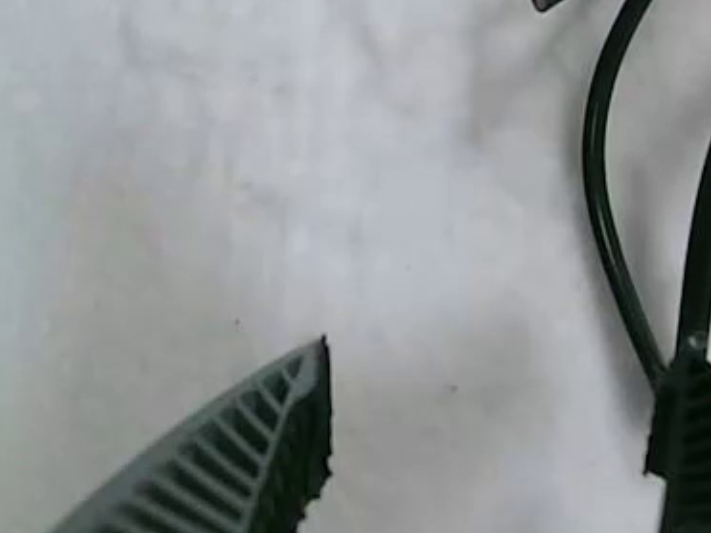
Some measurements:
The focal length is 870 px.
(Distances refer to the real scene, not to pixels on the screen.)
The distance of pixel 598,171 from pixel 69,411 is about 4.3 inches.
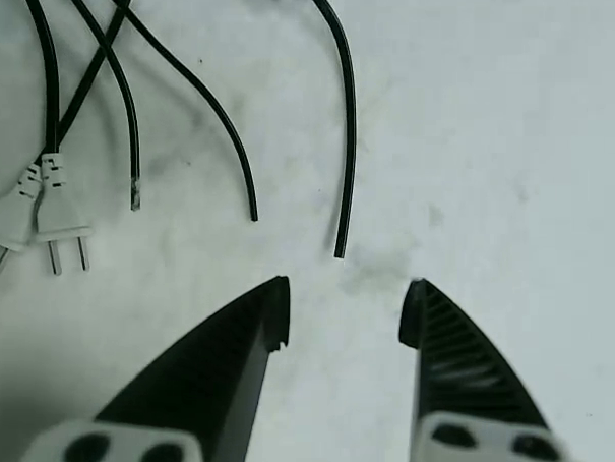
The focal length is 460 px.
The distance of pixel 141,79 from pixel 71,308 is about 4.4 inches.
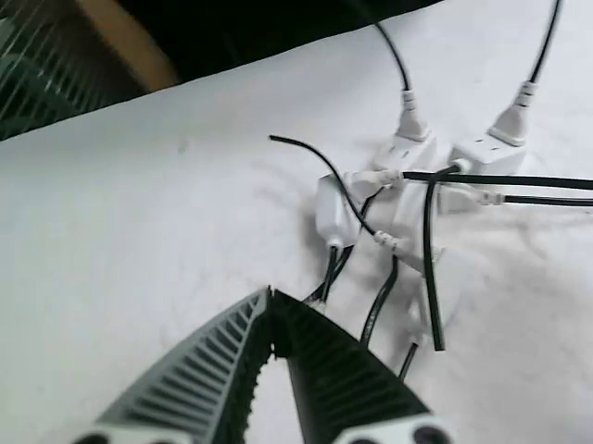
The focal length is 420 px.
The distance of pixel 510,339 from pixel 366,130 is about 6.9 inches.
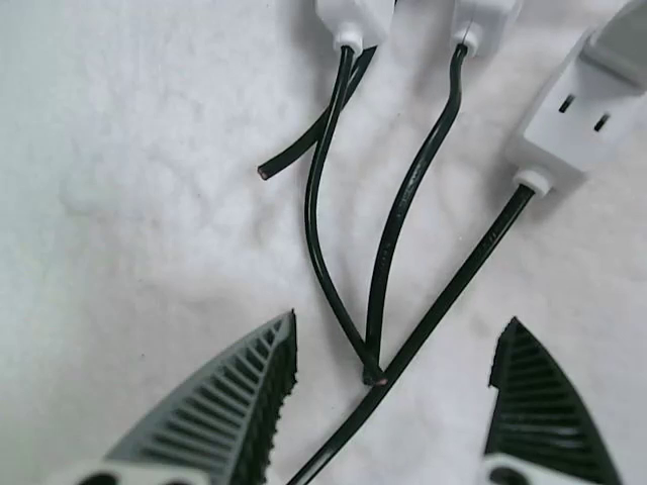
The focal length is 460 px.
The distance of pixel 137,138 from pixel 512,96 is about 5.3 inches.
